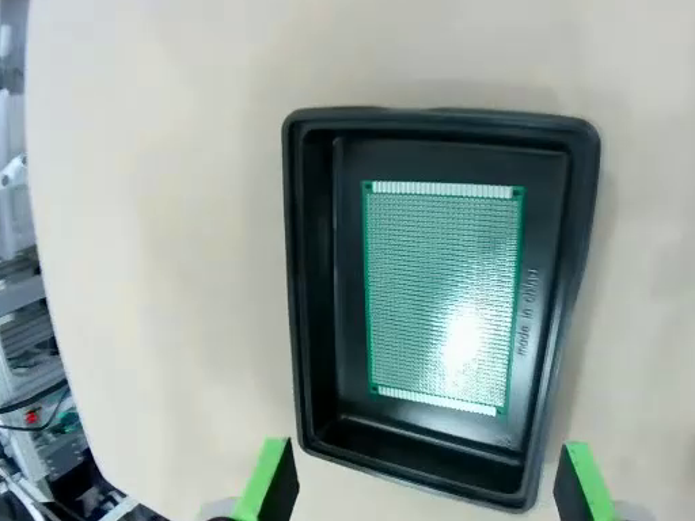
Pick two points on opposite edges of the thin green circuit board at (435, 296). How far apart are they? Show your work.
Actual size ≈ 7.9 cm
Opposite edges: (366, 294), (515, 300)
Apparent size = √((515 - 366)² + (300 - 294)²) = 149 px
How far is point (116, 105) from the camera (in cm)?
28.4
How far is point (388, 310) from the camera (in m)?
0.256
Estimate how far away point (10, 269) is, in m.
1.164
